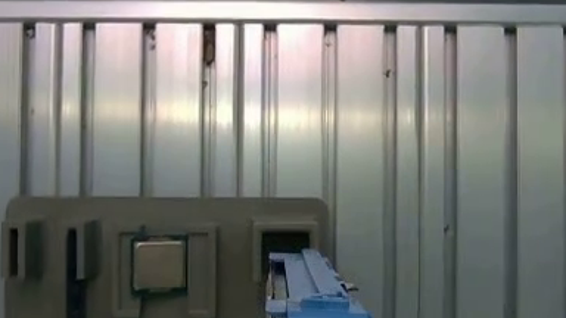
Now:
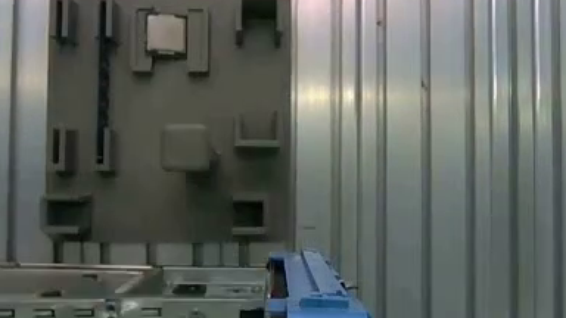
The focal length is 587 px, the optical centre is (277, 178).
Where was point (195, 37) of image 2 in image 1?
[198, 271]
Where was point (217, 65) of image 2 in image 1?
[228, 306]
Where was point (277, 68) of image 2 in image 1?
hidden
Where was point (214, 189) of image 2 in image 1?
out of view
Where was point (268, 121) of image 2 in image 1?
out of view
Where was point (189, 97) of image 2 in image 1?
out of view
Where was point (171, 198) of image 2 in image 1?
out of view
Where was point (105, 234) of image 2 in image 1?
out of view
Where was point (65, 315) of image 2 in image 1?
out of view
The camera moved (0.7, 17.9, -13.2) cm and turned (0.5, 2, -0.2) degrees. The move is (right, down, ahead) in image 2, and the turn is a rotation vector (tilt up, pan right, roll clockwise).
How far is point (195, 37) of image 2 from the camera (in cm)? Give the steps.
Same point in image 1: (198, 271)
Lens distortion: small
Corrected for the turn = (198, 271) rotated by (-0.5, -2, 0.2) degrees = (177, 276)
Disparity in y = 276 − 37 = 239 px
Pixels from centre = 276 − 178 = 98 px
Depth = (focal length × move down − pixels from centre × move ahead) ÷ disparity = (587 × 17.9 − 98 × (-13.2)) ÷ 239 = (10507.3 − (-1293.6)) ÷ 239 = 11800.9 ÷ 239 = 49.4 cm
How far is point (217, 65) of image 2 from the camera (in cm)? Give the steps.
Same point in image 1: (228, 306)
Lens distortion: small
Corrected for the turn = (228, 306) rotated by (-0.5, -2, 0.2) degrees = (207, 312)
Disparity in y = 312 − 65 = 247 px
Pixels from centre = 312 − 178 = 134 px
Depth = (focal length × move down − pixels from centre × move ahead) ÷ disparity = (587 × 17.9 − 134 × (-13.2)) ÷ 247 = (10507.3 − (-1768.8)) ÷ 247 = 12276.1 ÷ 247 = 49.7 cm
